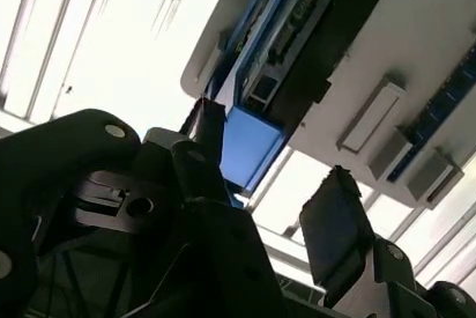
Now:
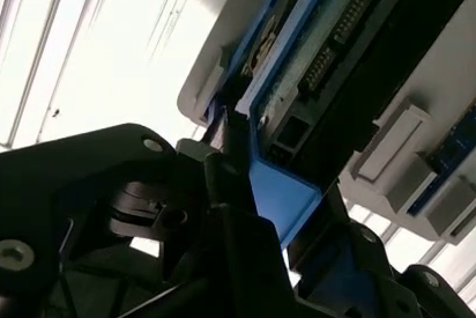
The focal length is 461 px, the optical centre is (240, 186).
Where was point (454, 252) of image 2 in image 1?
[431, 217]
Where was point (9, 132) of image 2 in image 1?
[27, 107]
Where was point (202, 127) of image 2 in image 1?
hidden
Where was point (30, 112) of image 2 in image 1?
[46, 89]
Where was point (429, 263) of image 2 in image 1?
[408, 228]
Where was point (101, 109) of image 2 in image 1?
[110, 86]
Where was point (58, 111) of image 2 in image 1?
[71, 88]
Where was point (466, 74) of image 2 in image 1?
[437, 54]
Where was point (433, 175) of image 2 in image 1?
[409, 145]
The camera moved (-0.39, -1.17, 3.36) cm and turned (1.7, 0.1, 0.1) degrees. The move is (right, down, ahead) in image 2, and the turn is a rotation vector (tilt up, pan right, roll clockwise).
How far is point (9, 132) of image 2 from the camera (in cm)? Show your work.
In image 1: (27, 107)
Lens distortion: small
With the camera's turn undone = (27, 107) rotated by (-1.7, -0.1, -0.1) degrees = (27, 121)
Shift in x = 27 - 9 = 18 px
Pixels from centre = 27 - 240 = -213 px
Depth = (focal length × move right - pixels from centre × move ahead) / shift = (461 × (-0.39) - (-213) × 3.36) / 18 = (-179.79 - (-715.68)) / 18 = 535.89 / 18 = 29.8 cm
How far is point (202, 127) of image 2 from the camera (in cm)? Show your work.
In image 1: hidden, so can't triangulate
Depth ≈ 28.9 cm
